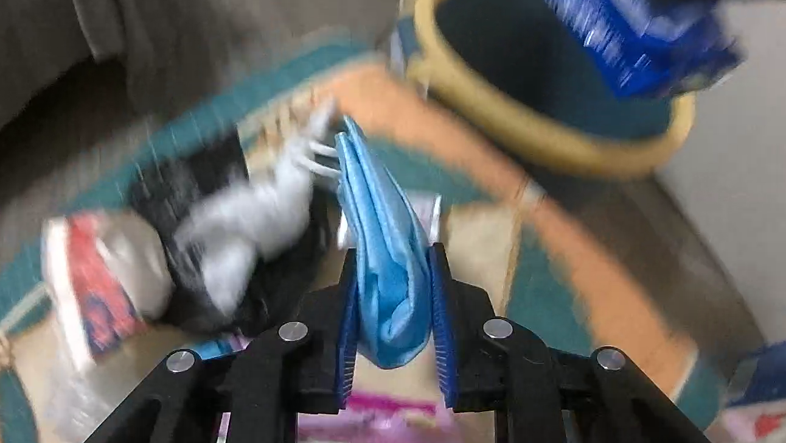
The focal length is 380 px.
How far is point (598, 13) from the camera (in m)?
0.13
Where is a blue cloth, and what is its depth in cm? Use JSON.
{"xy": [391, 241], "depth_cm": 10.9}
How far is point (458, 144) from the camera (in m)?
0.25
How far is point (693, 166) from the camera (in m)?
0.43
